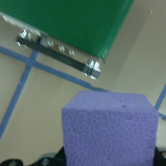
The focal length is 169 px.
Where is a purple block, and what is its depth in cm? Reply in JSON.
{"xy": [110, 131], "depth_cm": 10.3}
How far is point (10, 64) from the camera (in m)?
0.269
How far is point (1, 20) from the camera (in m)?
0.268
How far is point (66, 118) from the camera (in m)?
0.103
